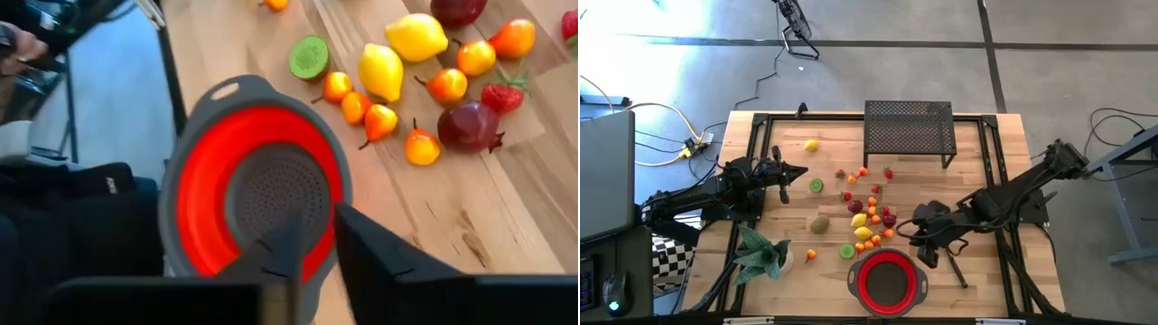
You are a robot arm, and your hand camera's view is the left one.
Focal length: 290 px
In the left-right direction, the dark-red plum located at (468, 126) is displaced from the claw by 133 mm right.
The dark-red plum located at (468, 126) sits 242 mm from the camera.
